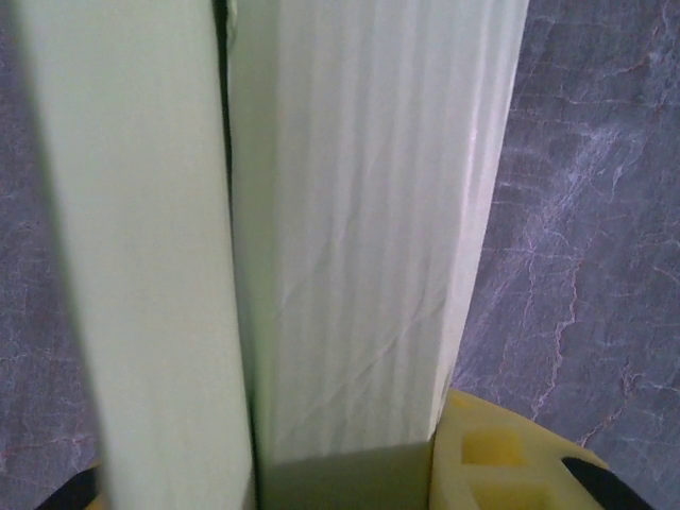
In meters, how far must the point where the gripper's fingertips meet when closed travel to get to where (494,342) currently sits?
0.10

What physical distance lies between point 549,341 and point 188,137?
175mm

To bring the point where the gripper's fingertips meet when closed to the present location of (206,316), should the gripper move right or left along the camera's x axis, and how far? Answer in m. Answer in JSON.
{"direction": "left", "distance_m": 0.016}

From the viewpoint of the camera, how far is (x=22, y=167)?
165 millimetres

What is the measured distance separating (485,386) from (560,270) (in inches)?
2.27

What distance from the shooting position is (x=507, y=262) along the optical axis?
0.17 meters

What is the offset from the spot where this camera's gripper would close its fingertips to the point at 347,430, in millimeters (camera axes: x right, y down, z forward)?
(1, -10, -34)

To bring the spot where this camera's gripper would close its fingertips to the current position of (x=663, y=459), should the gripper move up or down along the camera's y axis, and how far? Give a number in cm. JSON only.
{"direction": "down", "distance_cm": 5.5}

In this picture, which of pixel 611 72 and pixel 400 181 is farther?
pixel 611 72

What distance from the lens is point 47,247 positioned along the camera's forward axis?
0.17 metres

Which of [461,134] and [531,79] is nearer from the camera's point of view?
[461,134]

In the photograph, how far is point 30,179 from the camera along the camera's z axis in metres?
0.17

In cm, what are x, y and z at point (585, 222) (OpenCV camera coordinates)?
(10.0, -1.3, 16.6)

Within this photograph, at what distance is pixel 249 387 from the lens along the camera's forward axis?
59 millimetres

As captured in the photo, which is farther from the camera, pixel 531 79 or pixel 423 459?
pixel 531 79

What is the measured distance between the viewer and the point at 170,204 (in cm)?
4.3

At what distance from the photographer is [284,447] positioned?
0.06 meters

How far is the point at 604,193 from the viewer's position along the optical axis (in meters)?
0.16

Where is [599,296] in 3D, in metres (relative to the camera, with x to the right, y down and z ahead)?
(0.109, 0.017, 0.171)

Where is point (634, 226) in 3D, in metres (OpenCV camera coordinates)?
(0.120, -0.012, 0.166)

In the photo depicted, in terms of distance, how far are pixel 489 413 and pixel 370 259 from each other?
4.1 centimetres

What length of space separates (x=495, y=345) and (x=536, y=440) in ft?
0.38

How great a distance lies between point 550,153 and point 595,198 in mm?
26

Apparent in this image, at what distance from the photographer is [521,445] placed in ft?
0.22

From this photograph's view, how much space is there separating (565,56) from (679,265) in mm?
96
